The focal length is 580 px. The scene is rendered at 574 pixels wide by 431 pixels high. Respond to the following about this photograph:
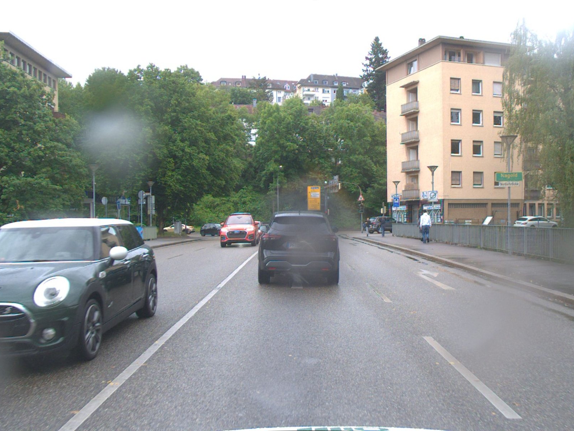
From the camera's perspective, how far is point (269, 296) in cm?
1083

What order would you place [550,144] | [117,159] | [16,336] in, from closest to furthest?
[16,336] < [550,144] < [117,159]

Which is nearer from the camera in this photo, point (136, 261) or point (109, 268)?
point (109, 268)

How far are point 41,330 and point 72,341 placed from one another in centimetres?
32

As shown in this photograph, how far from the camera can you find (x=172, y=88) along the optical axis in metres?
55.6

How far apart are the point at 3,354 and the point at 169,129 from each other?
158ft

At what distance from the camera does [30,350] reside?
5986mm

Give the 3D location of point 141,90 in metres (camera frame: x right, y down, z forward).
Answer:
(-13.33, -10.92, 53.83)

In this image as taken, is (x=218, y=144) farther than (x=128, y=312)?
Yes

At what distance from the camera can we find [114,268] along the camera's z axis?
713cm

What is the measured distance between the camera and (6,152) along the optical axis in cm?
3941

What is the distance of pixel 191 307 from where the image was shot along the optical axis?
9.64m

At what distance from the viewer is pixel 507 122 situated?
49903 millimetres

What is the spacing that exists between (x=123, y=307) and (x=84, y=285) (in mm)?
1141

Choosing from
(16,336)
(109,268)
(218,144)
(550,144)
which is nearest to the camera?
(16,336)

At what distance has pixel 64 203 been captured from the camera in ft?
138

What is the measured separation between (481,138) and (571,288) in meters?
47.7

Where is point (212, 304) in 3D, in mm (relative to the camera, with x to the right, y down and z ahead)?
(-1256, 1428, 9868)

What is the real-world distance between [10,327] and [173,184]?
47.4 meters

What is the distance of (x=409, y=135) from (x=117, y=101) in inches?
1134

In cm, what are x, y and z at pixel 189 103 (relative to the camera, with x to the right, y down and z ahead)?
(-972, -1060, 5822)

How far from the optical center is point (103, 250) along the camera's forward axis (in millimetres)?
8109

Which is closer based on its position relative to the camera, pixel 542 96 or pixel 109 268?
pixel 109 268
